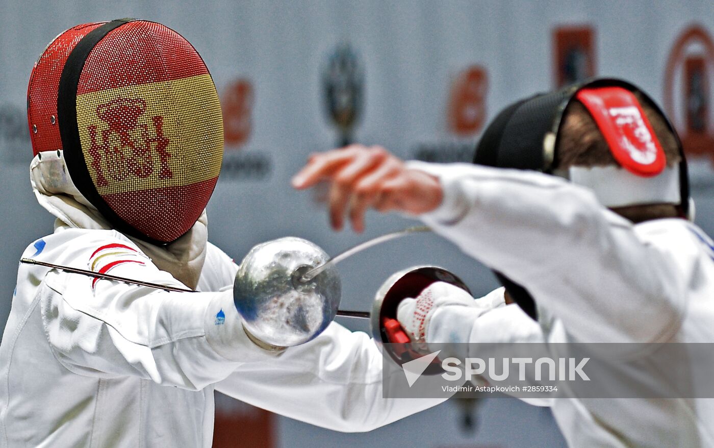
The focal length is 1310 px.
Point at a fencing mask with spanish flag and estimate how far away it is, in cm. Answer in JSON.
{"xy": [130, 123], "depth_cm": 182.9}
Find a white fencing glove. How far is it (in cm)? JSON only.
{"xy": [428, 306], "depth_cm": 157.1}
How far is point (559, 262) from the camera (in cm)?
127.1
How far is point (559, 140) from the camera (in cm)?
138.5
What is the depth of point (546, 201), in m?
1.259
